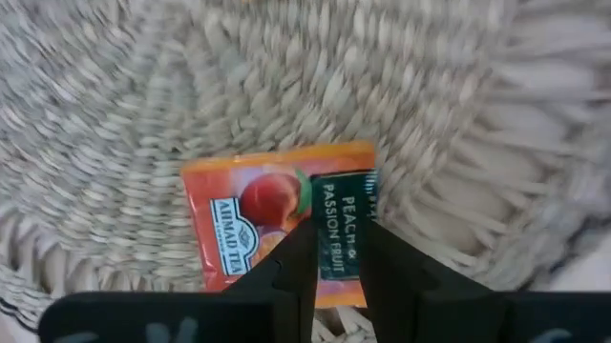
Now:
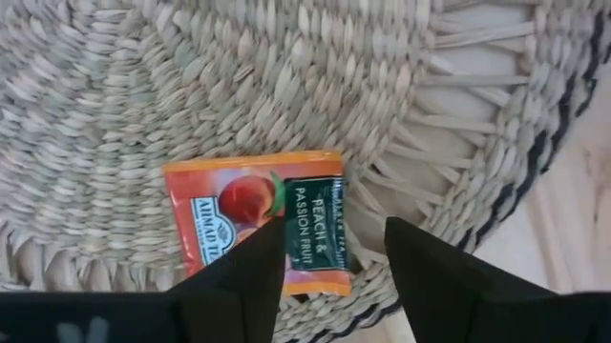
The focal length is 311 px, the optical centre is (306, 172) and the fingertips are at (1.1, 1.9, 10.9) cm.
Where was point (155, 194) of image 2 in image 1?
[186, 204]
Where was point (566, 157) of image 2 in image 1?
out of view
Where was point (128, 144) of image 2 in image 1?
[164, 150]
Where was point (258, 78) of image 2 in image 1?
[305, 85]
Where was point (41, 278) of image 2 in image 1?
[62, 286]
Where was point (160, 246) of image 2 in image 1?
[187, 261]
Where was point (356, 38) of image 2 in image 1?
[416, 45]
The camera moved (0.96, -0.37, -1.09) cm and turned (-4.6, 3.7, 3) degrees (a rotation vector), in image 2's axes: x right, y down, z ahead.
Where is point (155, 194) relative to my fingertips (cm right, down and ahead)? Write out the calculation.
In image 1: (186, 204)
Lens distortion: small
With the camera's turn undone = (186, 204) rotated by (4.6, -3.7, -3) degrees = (164, 186)
Parallax in x = 164 - 155 = 9 px, too small to triangulate
Estimated depth ≈ 13.7 cm
Right of the camera = (x - centre x) · depth / focal length = (155 - 306) · 13.7 / 311 = -6.7 cm
Down from the camera = (y - centre y) · depth / focal length = (194 - 172) · 13.7 / 311 = 1.0 cm
From the fingertips = (right, down, depth) - fingertips = (-6.7, 1.0, 13.7) - (1.1, 1.9, 10.9) = (-7.8, -0.9, 2.8) cm
Between the fingers? no
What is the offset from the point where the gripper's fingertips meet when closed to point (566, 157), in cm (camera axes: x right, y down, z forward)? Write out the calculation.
In image 1: out of view, so can't triangulate
Estimated depth ≈ 11.7 cm
Right of the camera = (x - centre x) · depth / focal length = (566 - 306) · 11.7 / 311 = 9.8 cm
Down from the camera = (y - centre y) · depth / focal length = (157 - 172) · 11.7 / 311 = -0.6 cm
From the fingertips = (right, down, depth) - fingertips = (9.8, -0.6, 11.7) - (1.1, 1.9, 10.9) = (8.7, -2.5, 0.8) cm
Between the fingers? no
